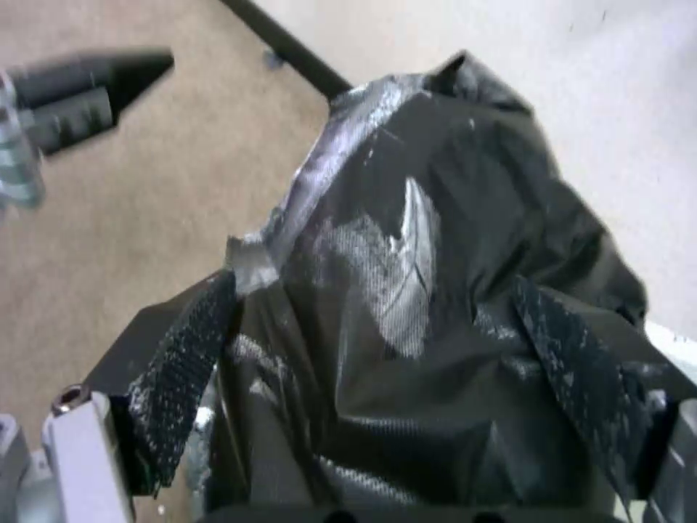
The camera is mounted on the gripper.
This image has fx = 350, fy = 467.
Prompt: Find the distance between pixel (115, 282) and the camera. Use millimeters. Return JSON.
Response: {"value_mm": 581}

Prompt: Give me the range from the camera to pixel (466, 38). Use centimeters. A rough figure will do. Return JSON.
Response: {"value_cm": 49}

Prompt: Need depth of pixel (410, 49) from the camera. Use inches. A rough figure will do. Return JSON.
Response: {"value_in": 22}

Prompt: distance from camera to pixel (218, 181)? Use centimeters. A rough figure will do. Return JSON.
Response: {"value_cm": 69}

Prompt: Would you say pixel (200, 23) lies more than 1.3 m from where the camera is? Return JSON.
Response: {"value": false}

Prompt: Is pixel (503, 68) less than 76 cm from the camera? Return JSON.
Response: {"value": true}

